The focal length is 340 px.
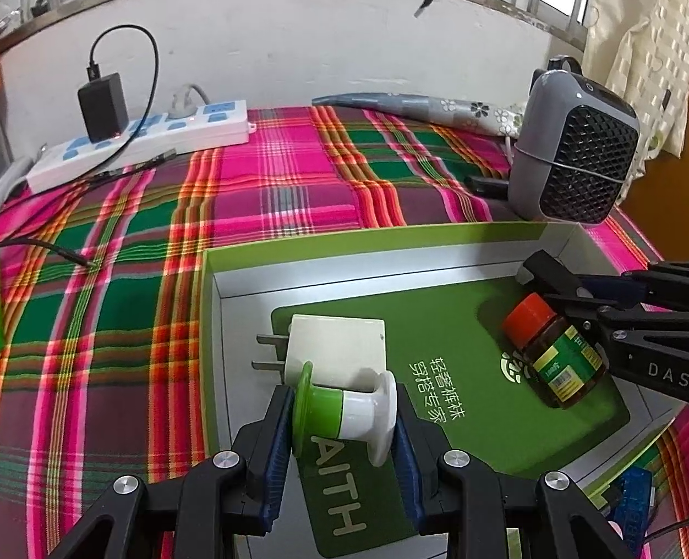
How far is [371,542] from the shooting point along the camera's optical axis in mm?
96

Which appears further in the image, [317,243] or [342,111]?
[342,111]

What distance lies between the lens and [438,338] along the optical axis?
16.2 cm

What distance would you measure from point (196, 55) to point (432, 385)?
50.7cm

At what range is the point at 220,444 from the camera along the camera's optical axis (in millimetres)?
103

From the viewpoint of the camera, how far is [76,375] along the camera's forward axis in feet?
0.417

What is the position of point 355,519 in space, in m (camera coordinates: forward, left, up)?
(0.102, -0.005, -0.088)

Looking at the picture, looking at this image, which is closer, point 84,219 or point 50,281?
point 50,281

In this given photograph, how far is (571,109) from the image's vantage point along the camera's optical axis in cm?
17.2

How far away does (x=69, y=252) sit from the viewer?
0.163 meters

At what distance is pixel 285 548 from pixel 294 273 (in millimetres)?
124

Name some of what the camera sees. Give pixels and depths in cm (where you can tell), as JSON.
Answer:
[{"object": "grey folded umbrella", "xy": [415, 104], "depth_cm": 36.3}, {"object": "grey mesh-fronted fan heater", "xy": [574, 153]}, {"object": "green-and-white spool", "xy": [343, 418], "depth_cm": 10.2}, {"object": "shallow green-rimmed box", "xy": [370, 249], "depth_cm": 16.9}, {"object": "white power strip", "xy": [145, 139], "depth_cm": 26.3}, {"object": "white wall charger", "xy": [338, 343], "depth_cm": 13.2}]

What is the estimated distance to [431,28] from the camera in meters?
0.441

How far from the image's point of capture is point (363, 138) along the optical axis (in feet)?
1.074

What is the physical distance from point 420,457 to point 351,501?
5.2 cm

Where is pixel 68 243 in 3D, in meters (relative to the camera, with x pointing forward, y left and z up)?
(0.192, 0.207, 0.033)

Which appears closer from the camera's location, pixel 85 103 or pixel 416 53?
pixel 85 103

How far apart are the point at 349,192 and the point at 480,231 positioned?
0.098 m
